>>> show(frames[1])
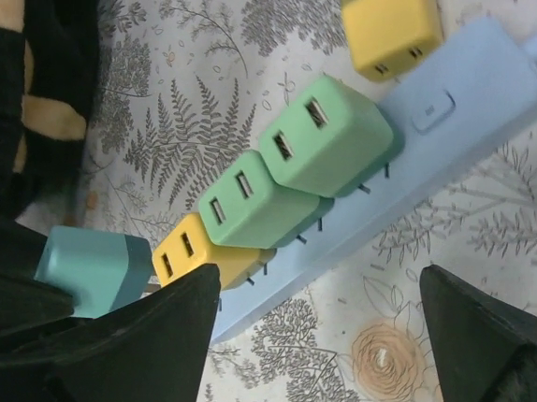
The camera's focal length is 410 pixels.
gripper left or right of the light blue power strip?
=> left
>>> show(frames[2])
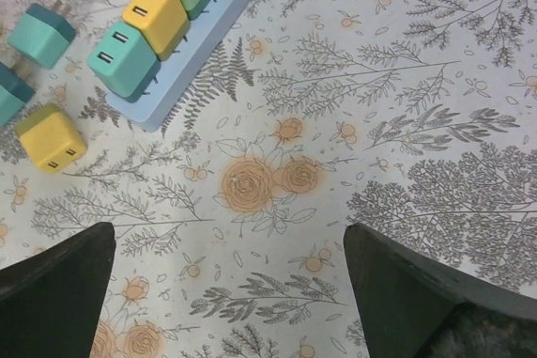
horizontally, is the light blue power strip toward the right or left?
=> left
